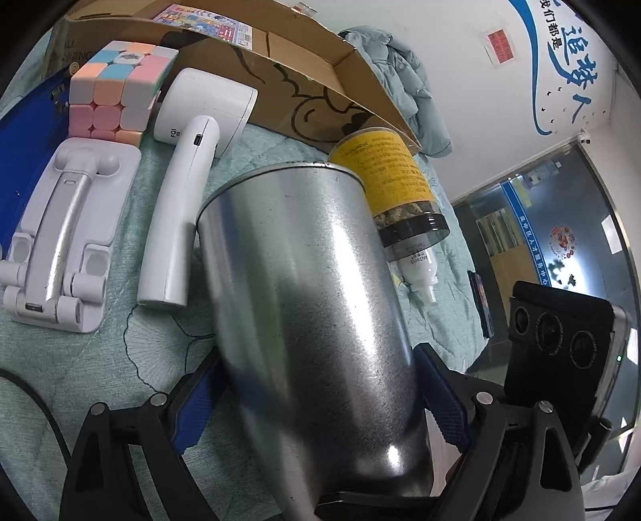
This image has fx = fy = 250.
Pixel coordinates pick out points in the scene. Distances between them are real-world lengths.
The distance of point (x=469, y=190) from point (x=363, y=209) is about 262.6 centimeters.
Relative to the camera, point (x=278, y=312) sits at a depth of 7.7 centimeters.
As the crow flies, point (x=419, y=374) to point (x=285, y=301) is 6.7 centimeters.
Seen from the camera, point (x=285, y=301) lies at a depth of 7.7 centimeters.
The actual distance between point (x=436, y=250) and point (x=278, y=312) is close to 36.8 centimeters.
